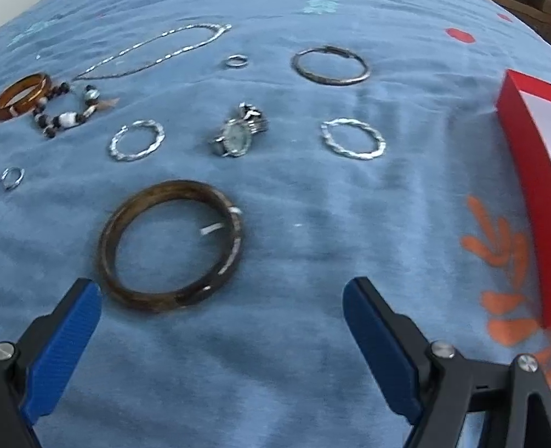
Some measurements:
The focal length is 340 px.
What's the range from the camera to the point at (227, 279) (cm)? 14.9 centimeters.
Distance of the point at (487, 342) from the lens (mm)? 126 millimeters.
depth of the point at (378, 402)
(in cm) 11.9 centimeters.
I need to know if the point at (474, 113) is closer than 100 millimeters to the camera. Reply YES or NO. NO.
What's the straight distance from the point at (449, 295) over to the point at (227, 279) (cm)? 10.4 centimeters.
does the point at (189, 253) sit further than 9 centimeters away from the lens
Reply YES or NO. YES.
